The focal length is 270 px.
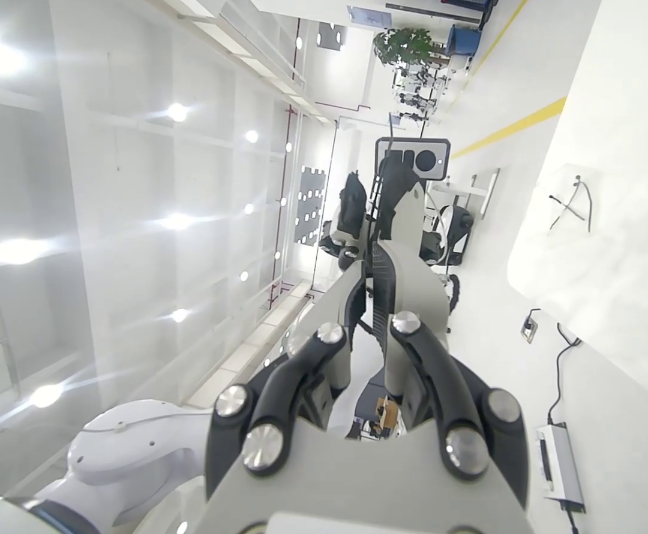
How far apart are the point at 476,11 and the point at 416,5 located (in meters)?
0.963

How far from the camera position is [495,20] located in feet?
10.881

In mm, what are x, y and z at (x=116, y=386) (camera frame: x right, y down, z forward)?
(-3688, 2182, 5690)

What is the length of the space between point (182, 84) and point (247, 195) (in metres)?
2.488

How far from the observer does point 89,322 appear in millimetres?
5211

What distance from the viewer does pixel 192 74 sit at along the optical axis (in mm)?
5768

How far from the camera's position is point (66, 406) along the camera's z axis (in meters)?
5.114

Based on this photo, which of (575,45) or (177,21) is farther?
(177,21)

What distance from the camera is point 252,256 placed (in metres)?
7.619

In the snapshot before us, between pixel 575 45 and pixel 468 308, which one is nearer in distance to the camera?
pixel 575 45

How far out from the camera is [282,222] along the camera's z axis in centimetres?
846.1

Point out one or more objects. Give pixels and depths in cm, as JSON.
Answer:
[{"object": "power brick", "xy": [560, 464], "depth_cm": 91.7}]

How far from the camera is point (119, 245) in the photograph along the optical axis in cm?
533.0

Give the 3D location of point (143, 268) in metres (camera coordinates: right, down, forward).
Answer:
(-3.309, 0.006, 5.687)

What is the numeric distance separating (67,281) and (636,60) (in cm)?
635.6

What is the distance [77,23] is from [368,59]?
5608mm

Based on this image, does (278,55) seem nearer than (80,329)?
No

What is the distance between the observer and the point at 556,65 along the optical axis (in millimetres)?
1614
